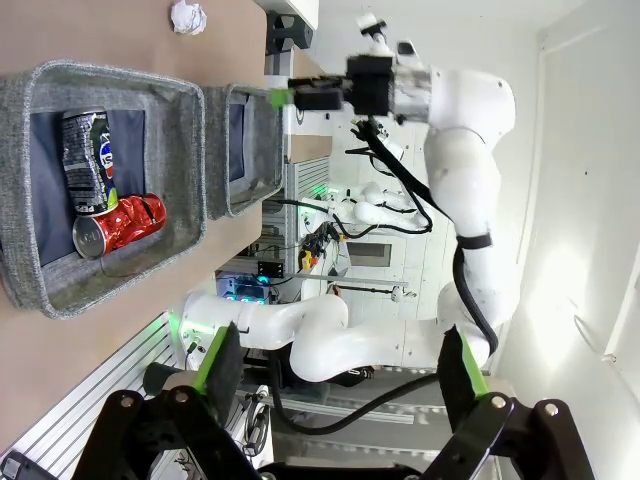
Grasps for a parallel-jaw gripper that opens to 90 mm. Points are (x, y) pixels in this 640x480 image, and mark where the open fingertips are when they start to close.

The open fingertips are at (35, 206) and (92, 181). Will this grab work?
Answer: No

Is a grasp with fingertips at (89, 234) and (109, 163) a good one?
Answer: No

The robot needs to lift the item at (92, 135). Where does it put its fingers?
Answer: [[72, 209], [122, 188]]

